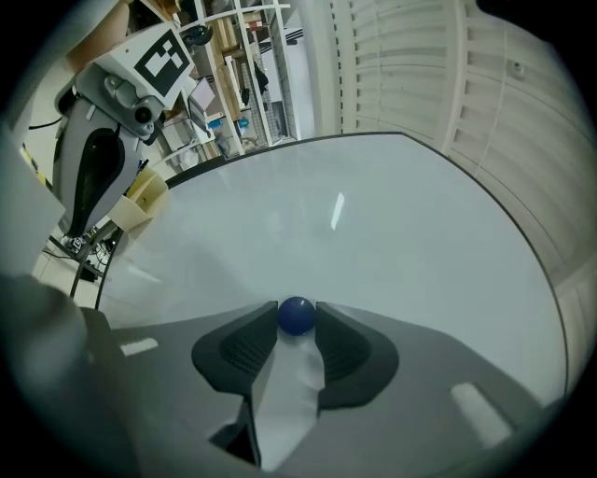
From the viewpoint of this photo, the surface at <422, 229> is 14 cm away.
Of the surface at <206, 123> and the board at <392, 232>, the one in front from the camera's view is the board at <392, 232>.
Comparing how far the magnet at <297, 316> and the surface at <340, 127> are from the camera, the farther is the surface at <340, 127>.
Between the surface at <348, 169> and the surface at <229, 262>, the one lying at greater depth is the surface at <348, 169>.
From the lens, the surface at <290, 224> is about 16 cm away.
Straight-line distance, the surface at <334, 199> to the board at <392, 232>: 8 cm.
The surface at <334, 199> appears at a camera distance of 18 cm.
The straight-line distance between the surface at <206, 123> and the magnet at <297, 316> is 188 cm.
